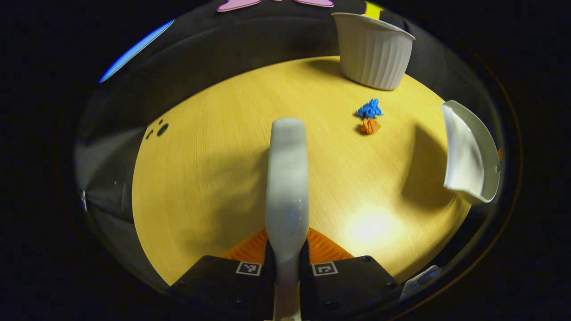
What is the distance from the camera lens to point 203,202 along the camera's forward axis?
188 millimetres

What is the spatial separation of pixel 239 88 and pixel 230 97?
0.048 metres

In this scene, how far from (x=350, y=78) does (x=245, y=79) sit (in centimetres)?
30.3

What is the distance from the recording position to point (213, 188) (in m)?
0.198

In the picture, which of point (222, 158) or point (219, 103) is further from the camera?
point (219, 103)

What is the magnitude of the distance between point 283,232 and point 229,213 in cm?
11.2

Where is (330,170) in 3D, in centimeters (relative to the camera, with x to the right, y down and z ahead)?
(6.3, 1.1, 19.1)

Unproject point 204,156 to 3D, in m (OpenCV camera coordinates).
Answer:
(-0.144, -0.014, 0.228)

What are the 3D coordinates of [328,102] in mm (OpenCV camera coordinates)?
(90, -142, 258)

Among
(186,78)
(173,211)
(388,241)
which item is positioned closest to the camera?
(388,241)

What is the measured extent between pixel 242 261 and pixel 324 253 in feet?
0.197

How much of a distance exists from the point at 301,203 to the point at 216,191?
0.148 meters

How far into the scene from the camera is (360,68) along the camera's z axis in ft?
0.791

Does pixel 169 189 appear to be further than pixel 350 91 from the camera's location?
No

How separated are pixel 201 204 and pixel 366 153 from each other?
0.897ft

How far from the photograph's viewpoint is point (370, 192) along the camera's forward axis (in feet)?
0.549

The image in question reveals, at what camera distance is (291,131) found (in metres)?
0.133

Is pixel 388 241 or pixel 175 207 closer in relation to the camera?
pixel 388 241

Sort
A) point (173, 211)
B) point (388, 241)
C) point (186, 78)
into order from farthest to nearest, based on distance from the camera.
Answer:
point (186, 78)
point (173, 211)
point (388, 241)

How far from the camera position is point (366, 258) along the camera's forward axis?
0.203 feet

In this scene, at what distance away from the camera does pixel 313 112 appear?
0.812 ft

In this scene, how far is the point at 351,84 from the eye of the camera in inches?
11.48

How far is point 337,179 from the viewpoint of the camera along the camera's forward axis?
0.184m
